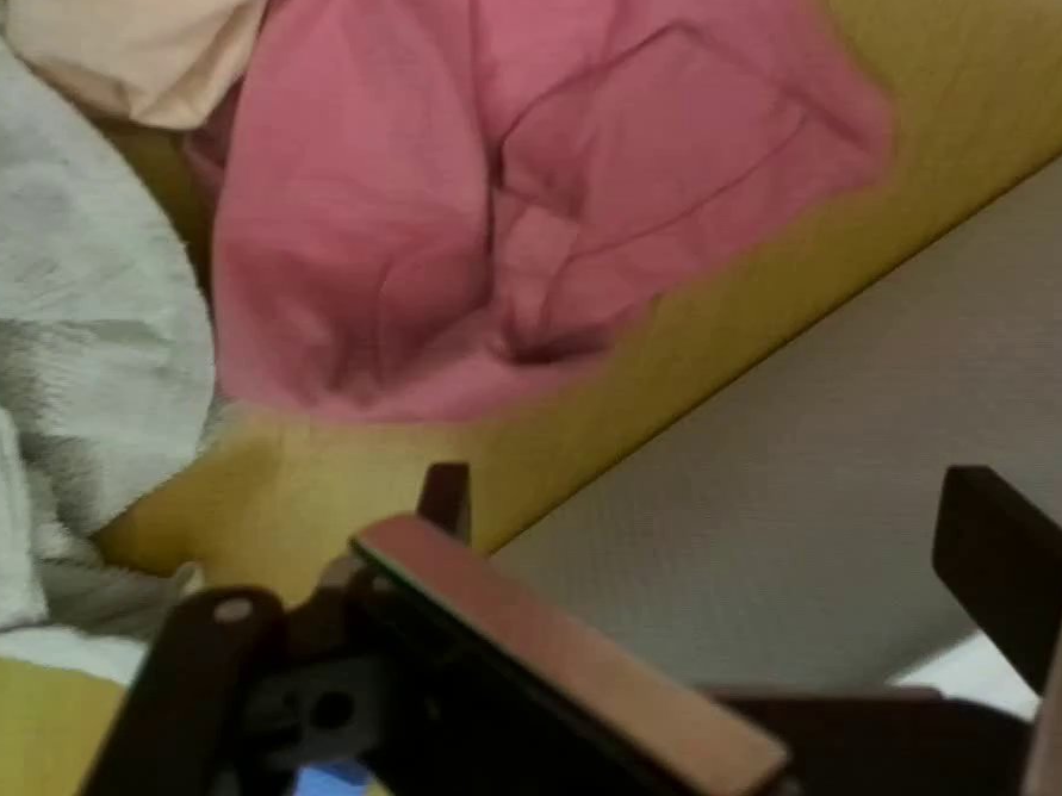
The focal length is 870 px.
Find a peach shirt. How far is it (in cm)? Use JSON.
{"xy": [147, 22], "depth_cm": 24.4}
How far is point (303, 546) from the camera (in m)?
0.362
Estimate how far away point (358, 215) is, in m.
0.279
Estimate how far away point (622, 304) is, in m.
0.305
